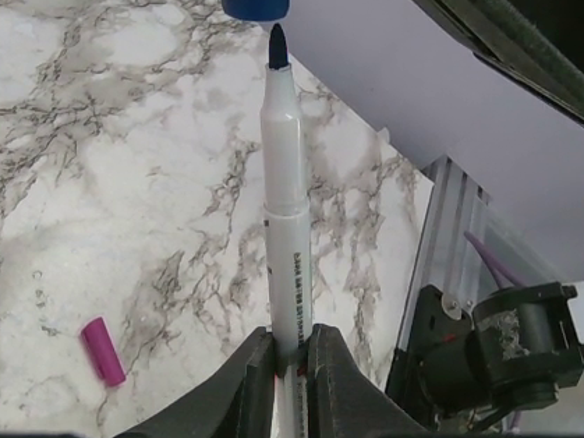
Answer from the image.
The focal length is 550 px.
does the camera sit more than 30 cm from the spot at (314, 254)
Yes

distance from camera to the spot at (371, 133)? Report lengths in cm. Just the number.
62.6

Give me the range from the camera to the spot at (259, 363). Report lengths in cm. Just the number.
11.2

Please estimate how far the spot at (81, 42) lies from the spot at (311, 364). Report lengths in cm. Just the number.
39.7

